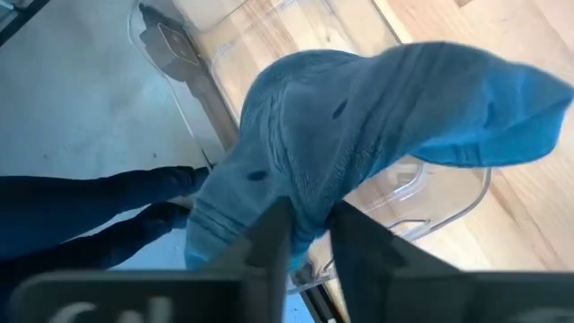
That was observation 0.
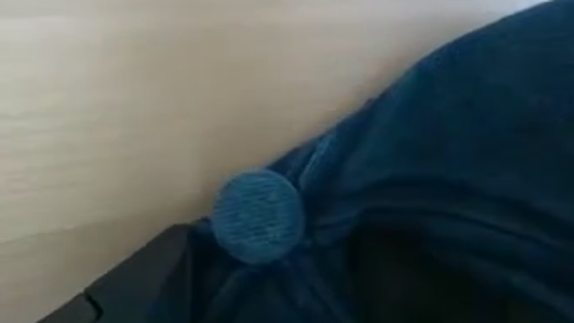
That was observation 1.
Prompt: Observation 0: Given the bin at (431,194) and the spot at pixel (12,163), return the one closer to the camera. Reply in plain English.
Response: Between the bin at (431,194) and the spot at pixel (12,163), the lens is nearest to the bin at (431,194).

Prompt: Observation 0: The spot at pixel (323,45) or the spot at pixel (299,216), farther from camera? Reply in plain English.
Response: Of the pair the spot at pixel (323,45) and the spot at pixel (299,216), the one farther out is the spot at pixel (323,45).

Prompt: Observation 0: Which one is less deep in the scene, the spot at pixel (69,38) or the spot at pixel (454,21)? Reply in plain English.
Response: Between the spot at pixel (69,38) and the spot at pixel (454,21), the one more in the foreground is the spot at pixel (454,21).

